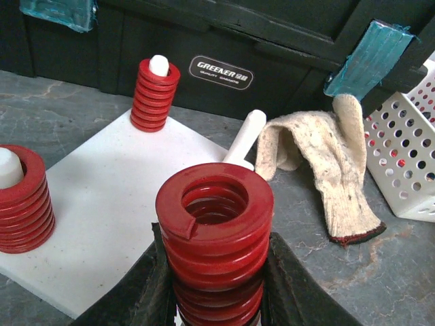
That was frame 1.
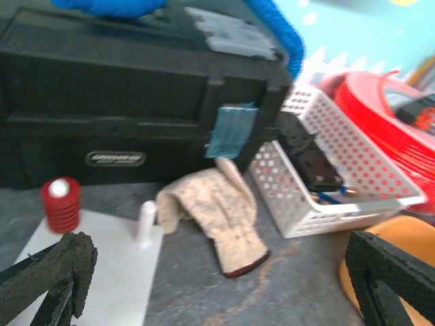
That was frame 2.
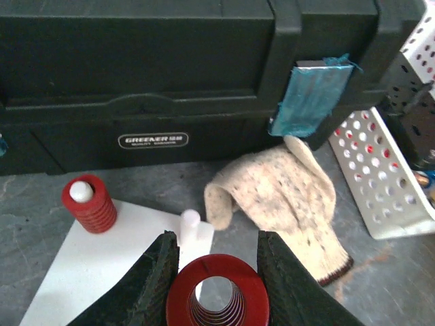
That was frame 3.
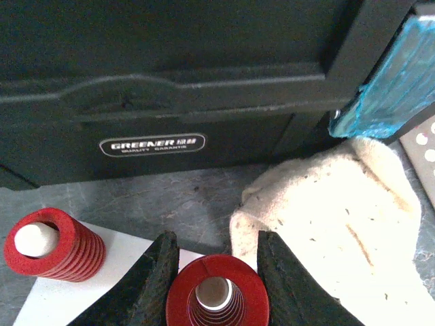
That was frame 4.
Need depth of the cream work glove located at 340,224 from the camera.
around 15.1 cm

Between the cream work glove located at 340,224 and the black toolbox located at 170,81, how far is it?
around 12.0 cm

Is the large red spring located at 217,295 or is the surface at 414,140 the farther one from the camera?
the surface at 414,140

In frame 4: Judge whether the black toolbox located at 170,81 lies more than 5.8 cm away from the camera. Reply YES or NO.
YES

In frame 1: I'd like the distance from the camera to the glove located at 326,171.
around 22.8 cm

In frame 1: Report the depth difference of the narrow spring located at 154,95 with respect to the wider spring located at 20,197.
around 9.1 cm

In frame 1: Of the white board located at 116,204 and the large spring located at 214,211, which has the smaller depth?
the large spring

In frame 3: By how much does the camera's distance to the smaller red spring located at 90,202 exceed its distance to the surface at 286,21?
around 3.6 cm

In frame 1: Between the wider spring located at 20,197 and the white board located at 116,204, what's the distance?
around 7.0 cm

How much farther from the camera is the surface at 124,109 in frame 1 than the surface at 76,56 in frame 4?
15.7 cm

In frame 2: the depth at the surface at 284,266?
around 32.2 cm

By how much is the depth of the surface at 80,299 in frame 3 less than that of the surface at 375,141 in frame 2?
24.5 cm

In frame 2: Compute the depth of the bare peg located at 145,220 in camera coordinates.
around 25.1 cm

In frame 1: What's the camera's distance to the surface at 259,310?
around 8.6 cm

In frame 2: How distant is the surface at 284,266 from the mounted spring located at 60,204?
around 25.4 cm

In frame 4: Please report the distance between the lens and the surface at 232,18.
around 8.9 cm

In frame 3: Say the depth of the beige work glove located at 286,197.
around 23.2 cm

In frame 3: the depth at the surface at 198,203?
around 26.6 cm

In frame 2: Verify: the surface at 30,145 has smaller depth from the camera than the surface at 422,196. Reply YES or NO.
YES

